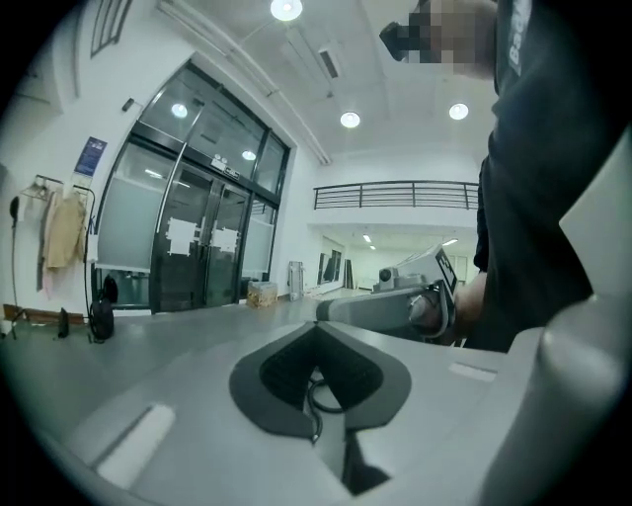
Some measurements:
Compute the depth of the spot at pixel (x=300, y=295) in camera coordinates. [feet] Number only. -> 13.9
Compute the depth of the spot at pixel (x=363, y=171) in camera coordinates. [feet] Number only. -> 13.7
Compute the depth of the spot at pixel (x=381, y=137) in camera coordinates. [feet] Number only. -> 12.2
Compute the depth of the spot at pixel (x=340, y=204) in camera coordinates. [feet] Number only. -> 14.5
Compute the depth of the spot at pixel (x=270, y=224) in camera coordinates. [feet] Number only. -> 12.3
Compute the depth of the spot at pixel (x=409, y=208) in camera coordinates. [feet] Number only. -> 10.9
What's the depth of the spot at pixel (x=216, y=127) in this frame? [feet] Number only. -> 6.9
